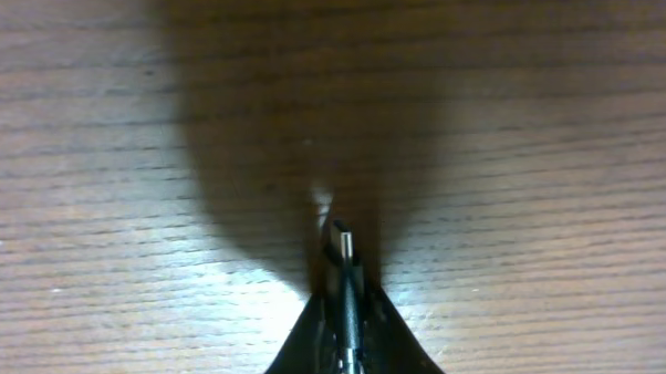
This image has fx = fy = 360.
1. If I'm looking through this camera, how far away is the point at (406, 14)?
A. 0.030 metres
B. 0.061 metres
B
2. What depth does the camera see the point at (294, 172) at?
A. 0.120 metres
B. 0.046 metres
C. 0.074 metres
C
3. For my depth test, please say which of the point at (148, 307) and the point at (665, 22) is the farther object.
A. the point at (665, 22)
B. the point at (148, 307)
B
